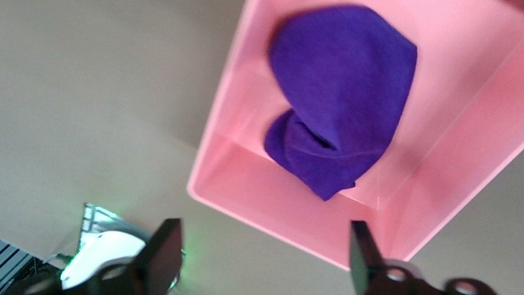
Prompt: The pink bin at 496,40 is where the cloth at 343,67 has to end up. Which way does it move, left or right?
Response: right

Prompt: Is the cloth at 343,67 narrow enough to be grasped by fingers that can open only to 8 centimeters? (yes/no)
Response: no

